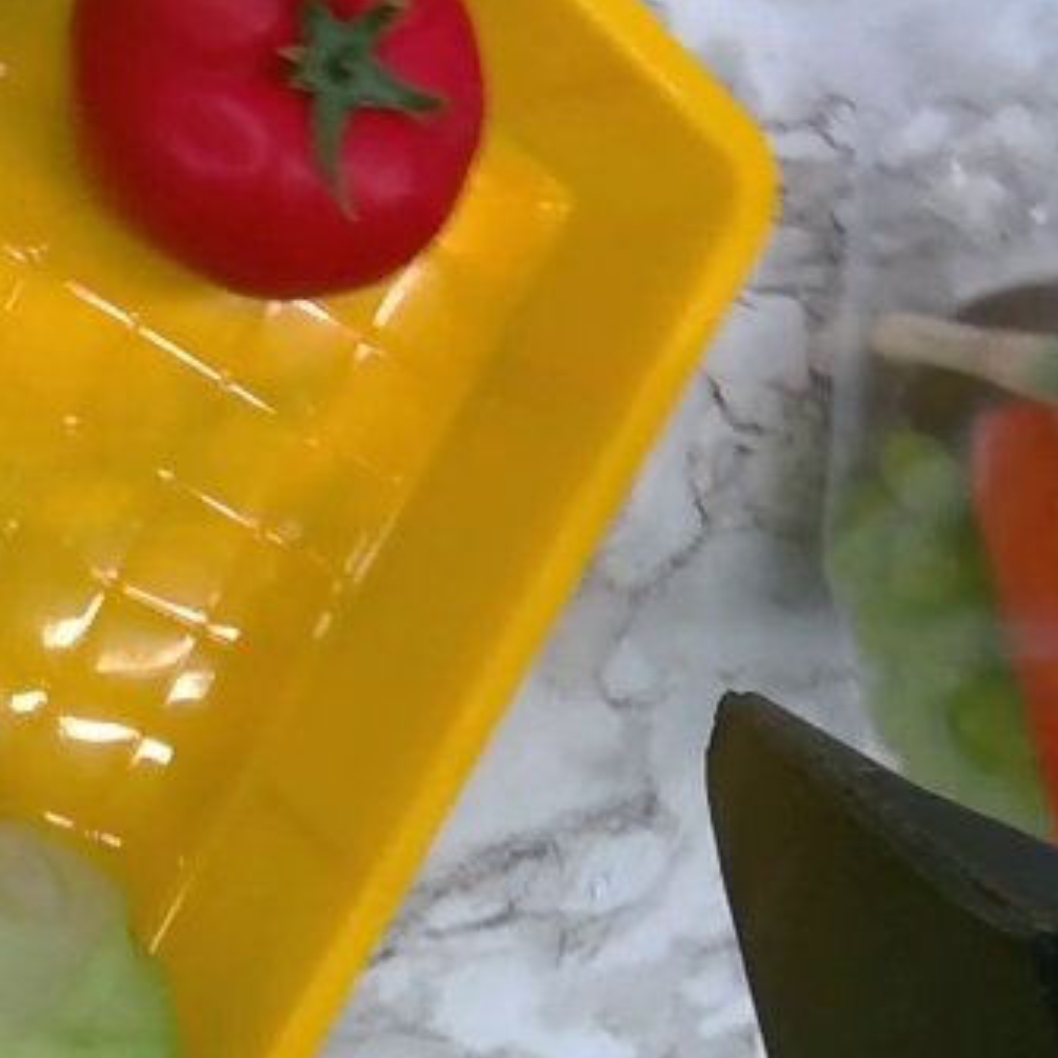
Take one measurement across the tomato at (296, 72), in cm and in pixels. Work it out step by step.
Physical span: about 7.4 cm
Edges: (77, 100), (478, 49)
Span in pixels = sqrt((478 - 77)^2 + (100 - 49)^2) = 404 px
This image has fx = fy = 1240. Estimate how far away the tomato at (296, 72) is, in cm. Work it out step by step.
Depth = focal length * physical span / span in pixels = 1240 * 7.4 / 404 = 22.7 cm
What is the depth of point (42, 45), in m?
0.254
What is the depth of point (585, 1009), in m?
0.395
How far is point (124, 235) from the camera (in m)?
0.271
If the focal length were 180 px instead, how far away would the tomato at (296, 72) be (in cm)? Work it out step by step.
Depth = focal length * physical span / span in pixels = 180 * 7.4 / 404 = 3.3 cm
